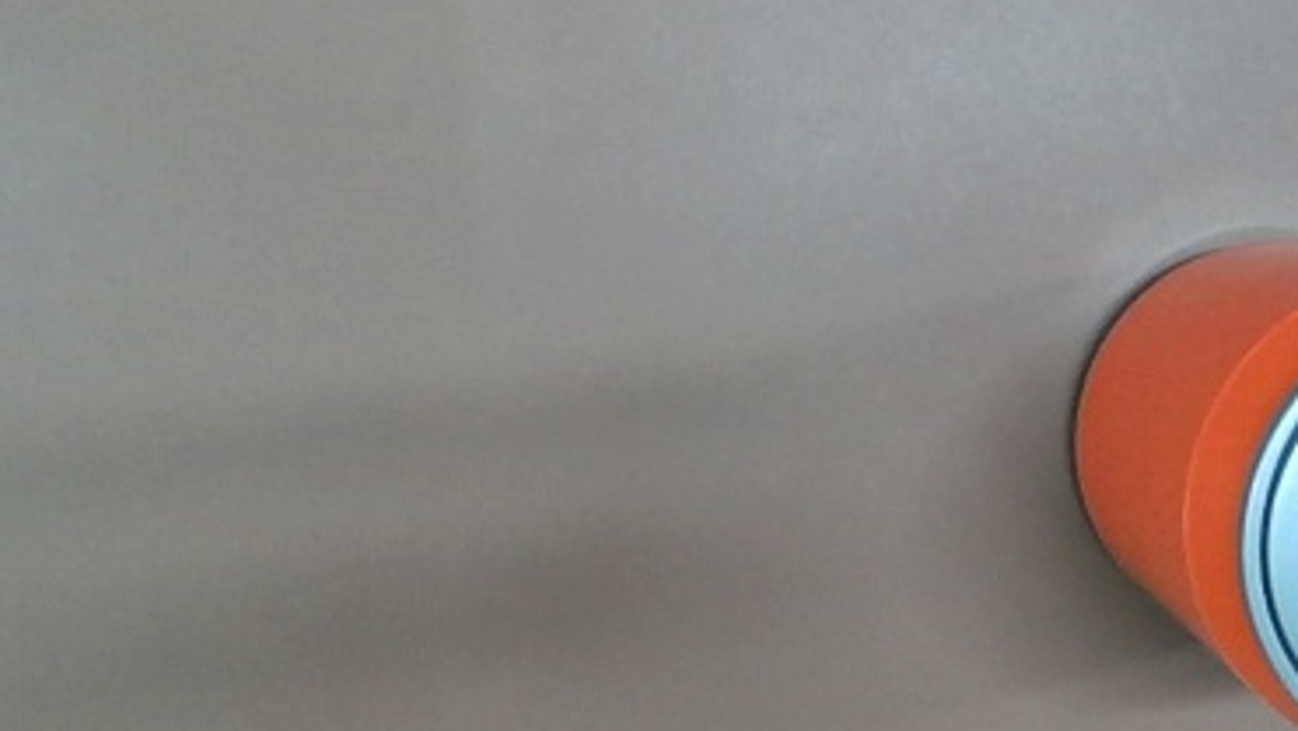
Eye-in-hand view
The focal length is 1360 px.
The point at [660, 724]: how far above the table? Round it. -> 0 centimetres
